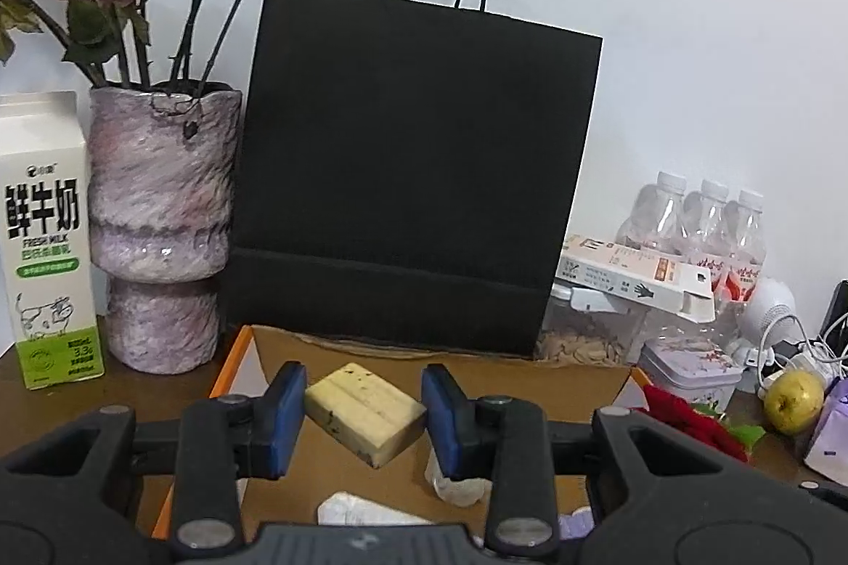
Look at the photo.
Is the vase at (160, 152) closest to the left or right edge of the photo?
Left
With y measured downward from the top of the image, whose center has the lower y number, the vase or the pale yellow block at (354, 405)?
The vase
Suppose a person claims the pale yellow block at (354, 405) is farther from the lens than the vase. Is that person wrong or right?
Wrong
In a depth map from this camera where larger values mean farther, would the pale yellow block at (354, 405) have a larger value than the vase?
No
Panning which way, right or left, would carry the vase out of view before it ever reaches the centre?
Right
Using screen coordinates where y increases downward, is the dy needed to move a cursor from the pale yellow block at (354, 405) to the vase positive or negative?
Negative
